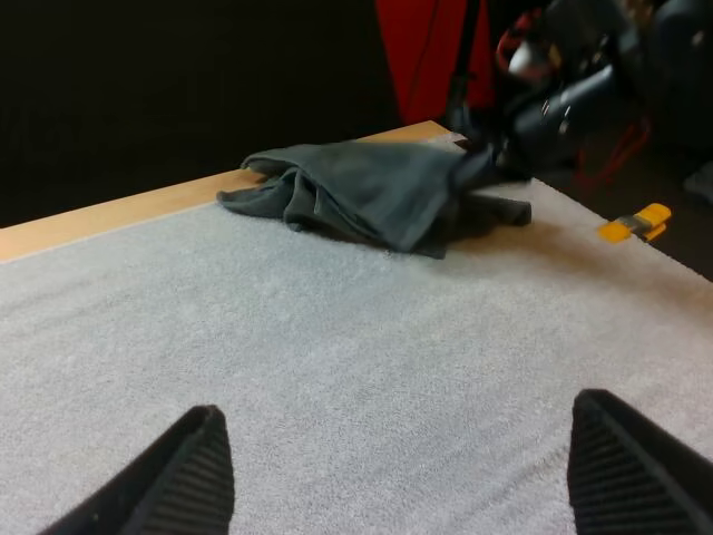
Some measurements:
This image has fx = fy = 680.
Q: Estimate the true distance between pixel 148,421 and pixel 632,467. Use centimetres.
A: 46.8 cm
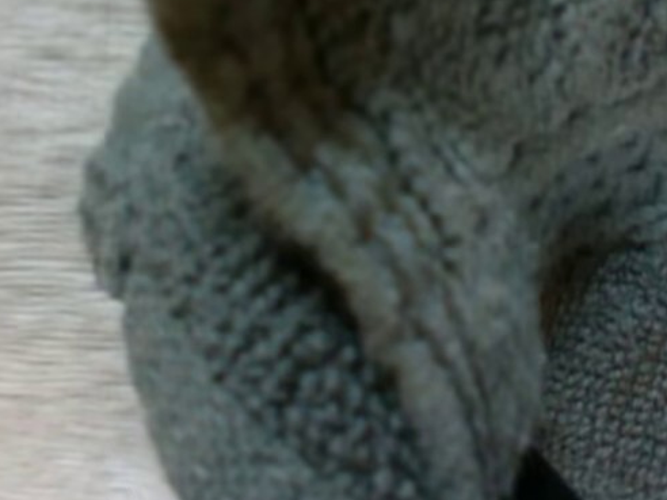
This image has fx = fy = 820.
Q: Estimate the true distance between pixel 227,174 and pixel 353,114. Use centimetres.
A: 1.7 cm
